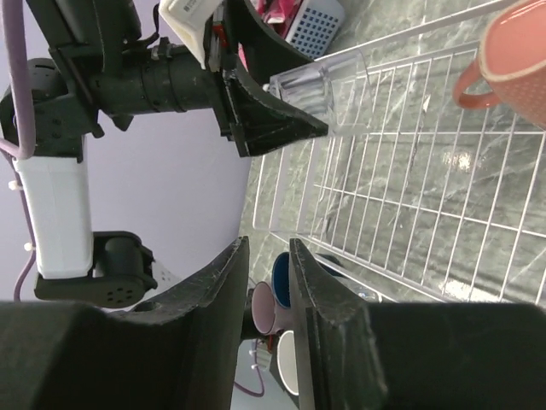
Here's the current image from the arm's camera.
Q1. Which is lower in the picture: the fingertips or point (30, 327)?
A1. In the picture, point (30, 327) appears lower than the fingertips.

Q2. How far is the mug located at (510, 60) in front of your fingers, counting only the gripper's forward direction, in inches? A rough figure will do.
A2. Looks like 5in.

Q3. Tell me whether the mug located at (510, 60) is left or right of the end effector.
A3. Right, judging by the image.

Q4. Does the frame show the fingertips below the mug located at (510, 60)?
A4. Yes.

